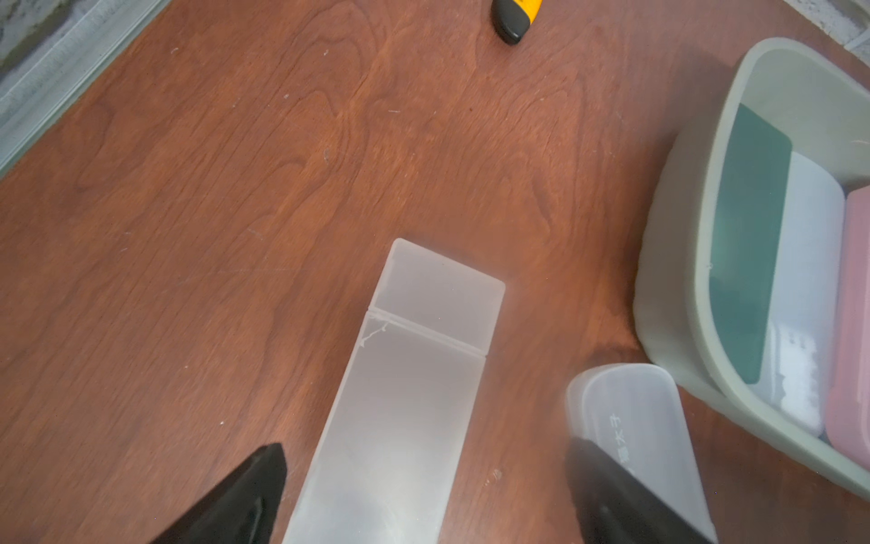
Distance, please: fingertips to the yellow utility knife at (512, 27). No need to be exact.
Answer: 277 mm in a straight line.
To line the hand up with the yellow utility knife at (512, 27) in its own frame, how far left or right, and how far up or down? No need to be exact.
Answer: Go 64 mm right and 144 mm up.
